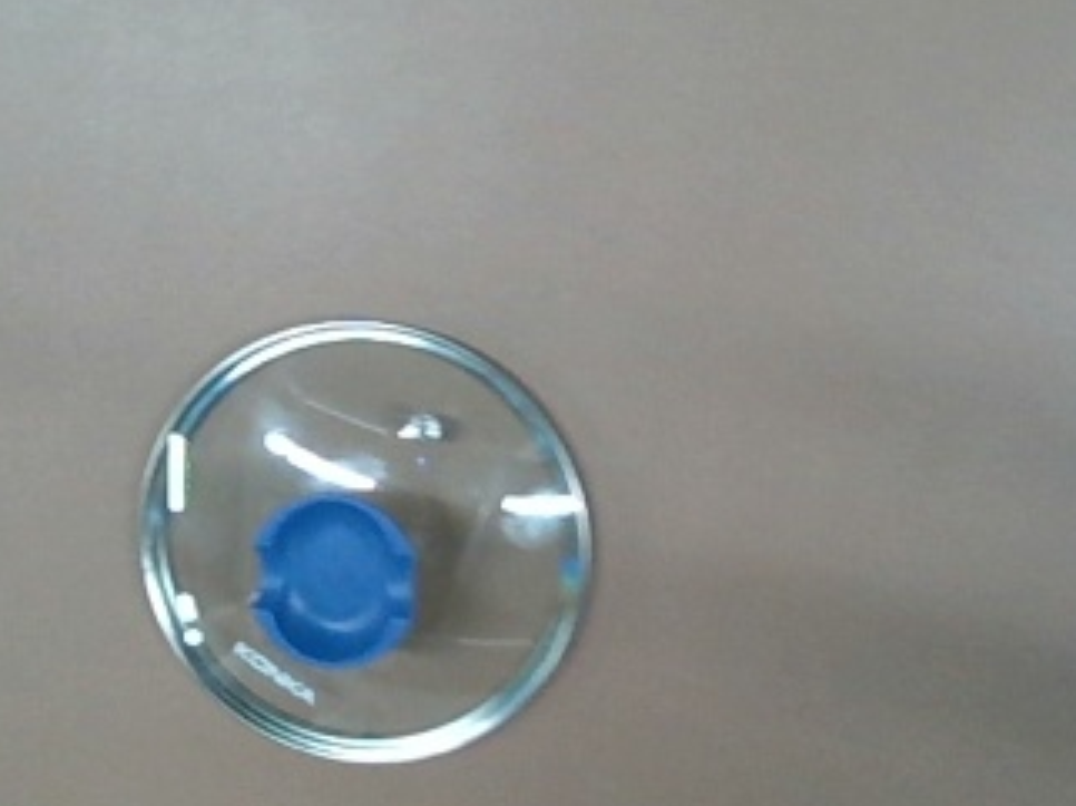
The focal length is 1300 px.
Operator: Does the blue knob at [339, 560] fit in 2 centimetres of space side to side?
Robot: no
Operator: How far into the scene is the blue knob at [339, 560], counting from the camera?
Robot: About 45.1 centimetres from the camera.
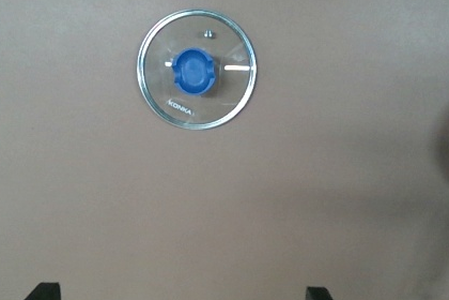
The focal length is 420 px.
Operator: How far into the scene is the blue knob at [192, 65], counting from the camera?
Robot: About 55.3 centimetres from the camera.
